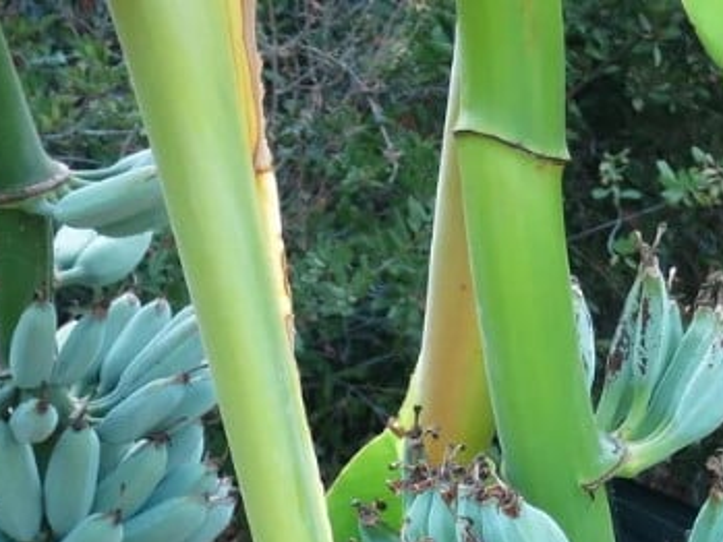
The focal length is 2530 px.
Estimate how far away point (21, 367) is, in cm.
247.7
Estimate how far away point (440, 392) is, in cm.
191.1
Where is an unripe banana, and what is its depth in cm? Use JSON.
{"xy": [639, 344], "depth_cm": 194.8}
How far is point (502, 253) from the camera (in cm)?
174.6
